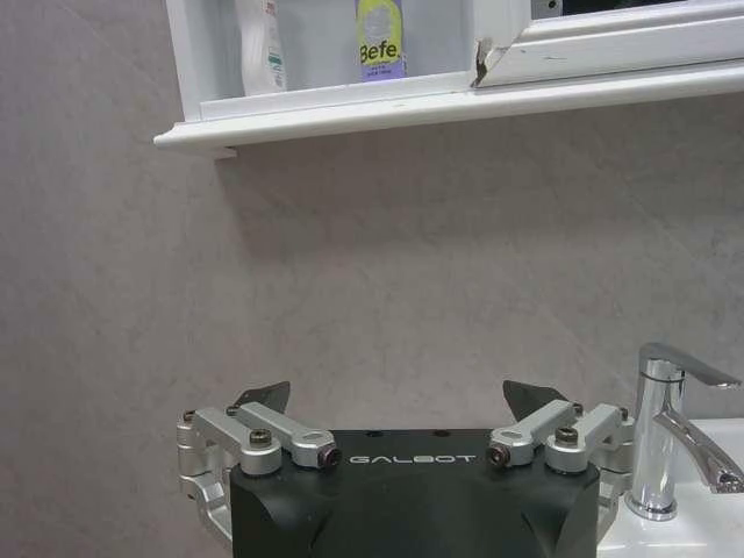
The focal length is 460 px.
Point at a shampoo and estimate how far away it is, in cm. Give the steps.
Pixel: (380, 41)
Edge pixels: (357, 41), (403, 38)
Span in pixels = sqrt((403 - 357)^2 + (41 - 38)^2) = 46 px
Actual span: about 4.2 cm
Distance = focal length * actual span / span in pixels = 460 * 4.2 / 46 = 42.0 cm
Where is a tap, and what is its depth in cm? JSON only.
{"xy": [670, 427], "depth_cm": 43.7}
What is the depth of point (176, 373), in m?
0.583
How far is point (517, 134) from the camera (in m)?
0.497
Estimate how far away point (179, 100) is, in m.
0.515
